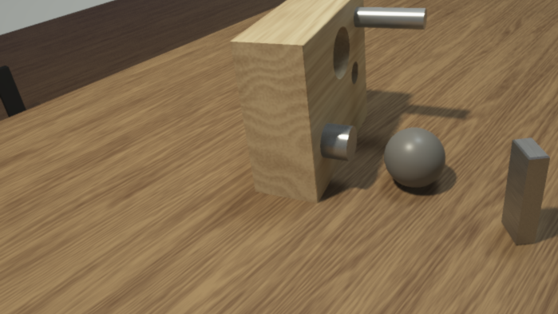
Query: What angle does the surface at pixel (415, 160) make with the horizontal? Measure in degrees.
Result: 61°.
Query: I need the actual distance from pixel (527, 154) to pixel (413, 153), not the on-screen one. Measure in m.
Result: 0.072 meters.
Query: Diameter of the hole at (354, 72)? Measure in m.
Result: 0.017 meters.
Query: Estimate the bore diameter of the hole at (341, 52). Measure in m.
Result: 0.036 meters.
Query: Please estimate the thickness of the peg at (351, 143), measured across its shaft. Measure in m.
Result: 0.023 meters.
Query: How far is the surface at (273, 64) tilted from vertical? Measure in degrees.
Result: 0°.
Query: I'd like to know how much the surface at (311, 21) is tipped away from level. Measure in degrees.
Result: 0°.
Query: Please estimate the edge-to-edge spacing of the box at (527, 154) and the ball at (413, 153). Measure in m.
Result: 0.043 meters.
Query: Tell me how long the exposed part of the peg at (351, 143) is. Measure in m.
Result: 0.018 meters.
